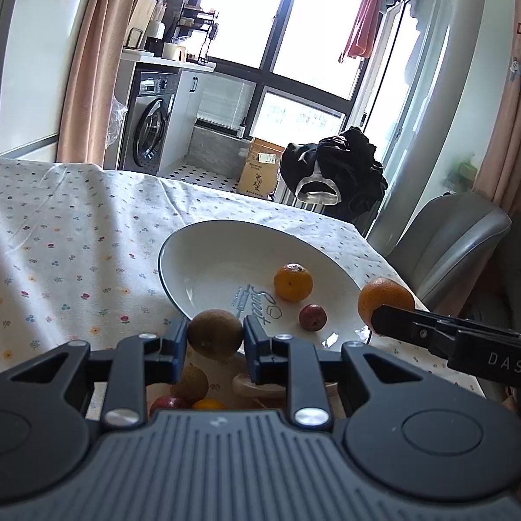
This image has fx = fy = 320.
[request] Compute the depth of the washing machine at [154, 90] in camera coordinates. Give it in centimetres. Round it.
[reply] Depth: 169 centimetres.
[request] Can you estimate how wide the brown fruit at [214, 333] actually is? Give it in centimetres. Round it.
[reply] I'd estimate 2 centimetres.
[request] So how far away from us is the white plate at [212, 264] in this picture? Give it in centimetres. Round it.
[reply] About 33 centimetres.
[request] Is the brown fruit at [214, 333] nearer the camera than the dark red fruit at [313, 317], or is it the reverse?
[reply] The brown fruit is the nearer one.
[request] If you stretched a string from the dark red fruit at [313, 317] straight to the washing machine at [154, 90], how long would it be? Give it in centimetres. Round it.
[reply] Around 176 centimetres.
